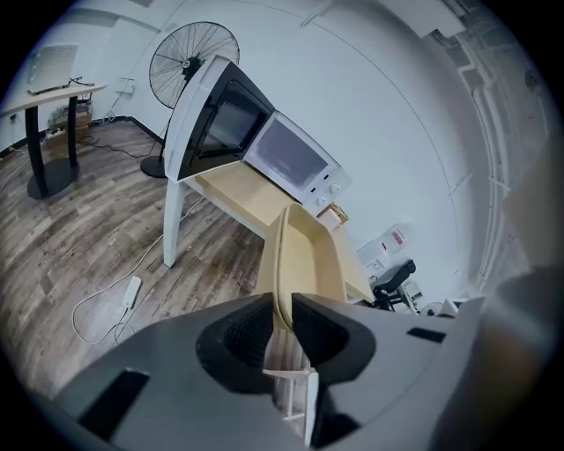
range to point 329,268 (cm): 19.9
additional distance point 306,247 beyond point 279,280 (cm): 10.3
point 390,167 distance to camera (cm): 109.5
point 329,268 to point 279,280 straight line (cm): 11.5
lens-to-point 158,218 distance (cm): 82.7
